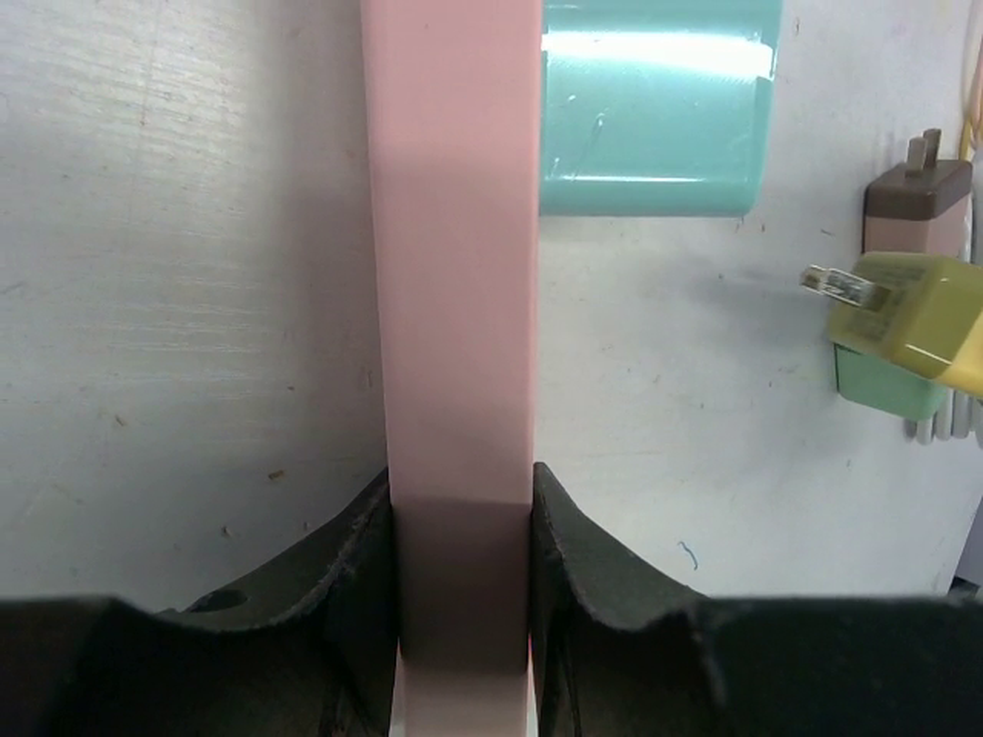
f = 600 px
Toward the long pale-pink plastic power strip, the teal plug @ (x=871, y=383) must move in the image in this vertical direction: up.
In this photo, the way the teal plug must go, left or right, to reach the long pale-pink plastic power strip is left.
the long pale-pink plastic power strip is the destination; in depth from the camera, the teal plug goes closer
